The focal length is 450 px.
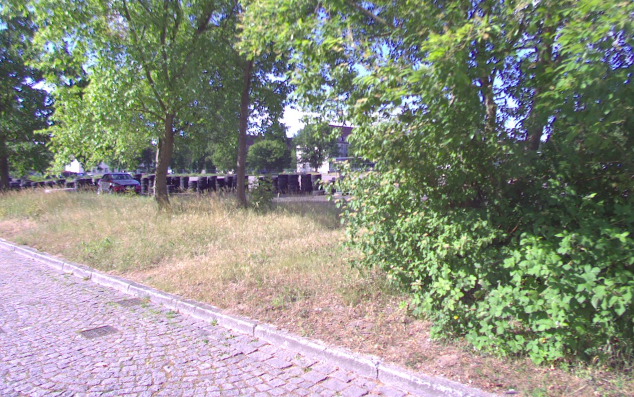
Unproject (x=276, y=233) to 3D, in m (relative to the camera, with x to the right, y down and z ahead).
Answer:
(-0.73, 0.60, 8.14)

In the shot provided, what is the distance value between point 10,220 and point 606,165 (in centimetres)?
1429

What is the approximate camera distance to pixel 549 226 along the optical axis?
380cm

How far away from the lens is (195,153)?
605 inches

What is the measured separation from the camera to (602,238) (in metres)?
3.73

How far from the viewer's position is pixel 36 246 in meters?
9.00

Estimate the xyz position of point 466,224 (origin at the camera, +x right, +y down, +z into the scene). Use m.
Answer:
(1.41, 0.23, 4.24)

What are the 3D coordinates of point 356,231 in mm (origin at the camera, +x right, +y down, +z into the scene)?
(647, 529, 7398)

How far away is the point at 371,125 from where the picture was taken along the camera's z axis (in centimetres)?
487

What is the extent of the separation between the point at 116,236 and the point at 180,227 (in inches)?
50.8

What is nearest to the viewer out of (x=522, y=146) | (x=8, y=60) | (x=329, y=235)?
(x=522, y=146)

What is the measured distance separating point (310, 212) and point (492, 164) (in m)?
6.43

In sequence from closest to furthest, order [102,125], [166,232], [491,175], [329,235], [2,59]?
[491,175]
[329,235]
[166,232]
[102,125]
[2,59]

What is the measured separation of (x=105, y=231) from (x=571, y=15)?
923cm

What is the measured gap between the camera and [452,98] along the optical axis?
9.52 ft

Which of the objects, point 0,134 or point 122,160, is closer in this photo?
point 122,160

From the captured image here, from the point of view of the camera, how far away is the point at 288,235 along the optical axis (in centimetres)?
831

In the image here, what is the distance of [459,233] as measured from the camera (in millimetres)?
4689

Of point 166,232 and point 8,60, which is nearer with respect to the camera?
point 166,232

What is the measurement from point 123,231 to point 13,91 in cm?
1844

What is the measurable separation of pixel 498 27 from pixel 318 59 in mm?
1543

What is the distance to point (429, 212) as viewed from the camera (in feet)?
14.9

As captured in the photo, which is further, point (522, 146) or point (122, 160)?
point (122, 160)
